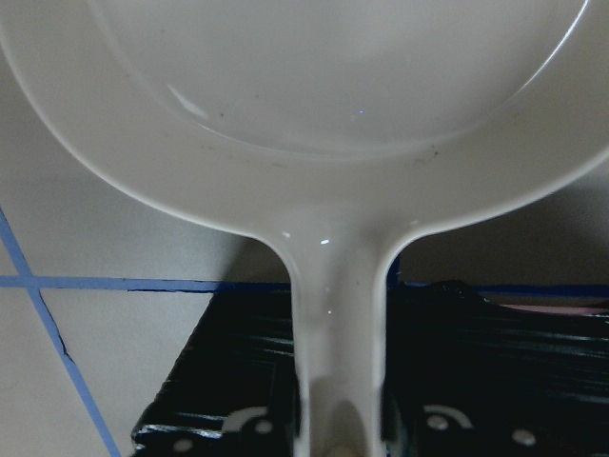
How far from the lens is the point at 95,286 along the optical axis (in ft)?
0.95

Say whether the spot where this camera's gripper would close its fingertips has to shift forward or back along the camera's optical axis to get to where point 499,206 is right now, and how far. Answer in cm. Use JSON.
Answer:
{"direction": "back", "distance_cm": 2.0}

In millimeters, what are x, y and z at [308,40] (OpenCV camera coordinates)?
(1, -80, 187)

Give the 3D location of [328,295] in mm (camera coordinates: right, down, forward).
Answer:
(8, 21, 144)

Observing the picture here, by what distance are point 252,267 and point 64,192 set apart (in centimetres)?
11.6

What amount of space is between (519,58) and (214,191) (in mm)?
134

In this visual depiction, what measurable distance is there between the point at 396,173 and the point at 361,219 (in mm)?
33

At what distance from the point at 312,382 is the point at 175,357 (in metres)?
0.21

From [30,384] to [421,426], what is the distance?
0.35m

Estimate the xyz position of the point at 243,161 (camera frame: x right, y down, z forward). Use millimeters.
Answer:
(-26, -28, 182)

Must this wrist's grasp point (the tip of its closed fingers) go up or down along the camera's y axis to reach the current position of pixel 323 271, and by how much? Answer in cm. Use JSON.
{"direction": "up", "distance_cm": 4.4}

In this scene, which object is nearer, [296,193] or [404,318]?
[296,193]

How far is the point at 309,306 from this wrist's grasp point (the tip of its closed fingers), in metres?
0.04

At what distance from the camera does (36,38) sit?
0.481ft

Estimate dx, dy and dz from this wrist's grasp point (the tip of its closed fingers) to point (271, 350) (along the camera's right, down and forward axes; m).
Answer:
(-0.030, 0.005, 0.068)

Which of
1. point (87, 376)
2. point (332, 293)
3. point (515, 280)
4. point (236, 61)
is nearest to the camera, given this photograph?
point (332, 293)

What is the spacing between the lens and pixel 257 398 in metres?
0.20

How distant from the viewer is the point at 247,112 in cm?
19.1

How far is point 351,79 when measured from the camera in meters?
0.19

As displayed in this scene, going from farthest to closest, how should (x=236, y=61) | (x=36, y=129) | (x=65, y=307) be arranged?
(x=65, y=307)
(x=36, y=129)
(x=236, y=61)

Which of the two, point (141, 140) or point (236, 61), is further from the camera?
point (236, 61)

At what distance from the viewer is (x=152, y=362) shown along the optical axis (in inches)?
12.81

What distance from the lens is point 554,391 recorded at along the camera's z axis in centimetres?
20.0

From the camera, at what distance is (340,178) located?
0.18 metres

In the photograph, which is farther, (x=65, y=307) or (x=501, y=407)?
(x=65, y=307)

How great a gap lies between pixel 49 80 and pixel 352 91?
116 millimetres

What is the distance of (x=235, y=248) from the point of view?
264mm
